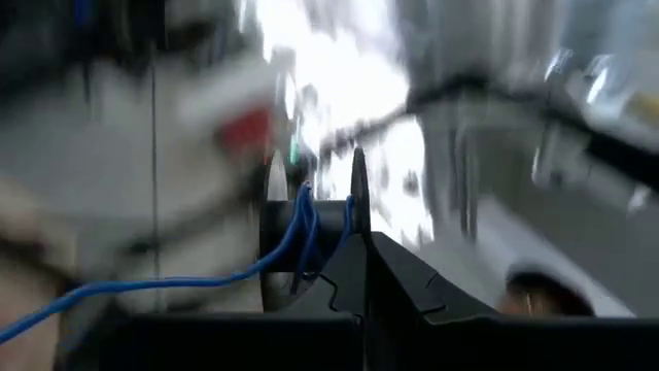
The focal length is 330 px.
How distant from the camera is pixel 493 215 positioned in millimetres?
3589

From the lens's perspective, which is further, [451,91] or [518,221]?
[518,221]

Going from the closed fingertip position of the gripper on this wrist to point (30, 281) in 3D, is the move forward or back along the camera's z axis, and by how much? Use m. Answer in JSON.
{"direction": "forward", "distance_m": 0.512}

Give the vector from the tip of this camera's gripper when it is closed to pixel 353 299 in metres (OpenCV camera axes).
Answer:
(-0.006, 0.002, -0.047)

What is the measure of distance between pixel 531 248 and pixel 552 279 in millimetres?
2953

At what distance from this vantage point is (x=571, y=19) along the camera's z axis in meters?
1.33

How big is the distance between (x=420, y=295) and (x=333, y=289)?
1.7 cm

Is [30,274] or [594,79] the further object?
[594,79]

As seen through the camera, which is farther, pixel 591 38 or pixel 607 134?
pixel 591 38

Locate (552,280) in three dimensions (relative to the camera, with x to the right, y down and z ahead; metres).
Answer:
(0.440, 0.184, 0.657)

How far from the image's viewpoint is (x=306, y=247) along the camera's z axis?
4.76 inches

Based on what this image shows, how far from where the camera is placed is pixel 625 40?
1.30 m

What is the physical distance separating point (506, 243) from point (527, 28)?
2093 millimetres

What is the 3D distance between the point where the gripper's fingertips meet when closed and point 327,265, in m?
0.03

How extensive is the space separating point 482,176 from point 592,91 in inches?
68.47

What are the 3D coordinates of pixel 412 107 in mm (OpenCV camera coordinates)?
(182, -181, 750)

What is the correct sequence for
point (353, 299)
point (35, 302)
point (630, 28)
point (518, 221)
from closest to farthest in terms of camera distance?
point (353, 299), point (35, 302), point (630, 28), point (518, 221)

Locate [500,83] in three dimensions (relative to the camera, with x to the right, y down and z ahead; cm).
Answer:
(36.9, -22.7, 72.2)

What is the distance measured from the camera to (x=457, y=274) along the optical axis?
3.41 m

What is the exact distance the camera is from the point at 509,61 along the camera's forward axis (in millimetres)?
2184

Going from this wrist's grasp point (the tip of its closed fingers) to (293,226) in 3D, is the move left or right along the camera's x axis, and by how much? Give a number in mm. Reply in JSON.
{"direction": "left", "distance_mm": 24}

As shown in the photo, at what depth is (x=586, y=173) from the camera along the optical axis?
1784 mm

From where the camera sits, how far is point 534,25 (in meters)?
2.01

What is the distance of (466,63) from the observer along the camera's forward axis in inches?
106.64

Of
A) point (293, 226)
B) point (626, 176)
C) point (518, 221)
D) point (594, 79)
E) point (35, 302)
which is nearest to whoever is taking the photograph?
point (293, 226)

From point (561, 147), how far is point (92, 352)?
2178 millimetres

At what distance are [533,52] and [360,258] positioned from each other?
2563 millimetres
